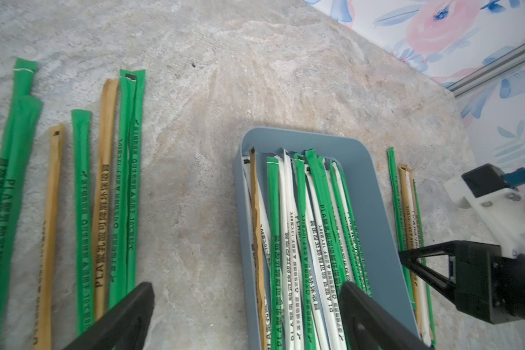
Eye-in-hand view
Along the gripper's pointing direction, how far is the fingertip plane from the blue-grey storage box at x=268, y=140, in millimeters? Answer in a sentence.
Along the gripper's pointing direction, the blue-grey storage box at x=268, y=140 lies ahead of the fingertips by 187 millimeters.

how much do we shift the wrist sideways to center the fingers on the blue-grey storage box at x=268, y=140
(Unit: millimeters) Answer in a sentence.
In the left-right direction, the blue-grey storage box at x=268, y=140 is displaced from the claw by 26 millimeters right.

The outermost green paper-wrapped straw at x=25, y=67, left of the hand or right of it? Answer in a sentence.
The outermost green paper-wrapped straw at x=25, y=67 is positioned to the gripper's left.

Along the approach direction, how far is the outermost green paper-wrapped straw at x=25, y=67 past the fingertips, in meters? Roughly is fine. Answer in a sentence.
The outermost green paper-wrapped straw at x=25, y=67 lies ahead of the gripper tips, along the gripper axis, by 0.13 meters.

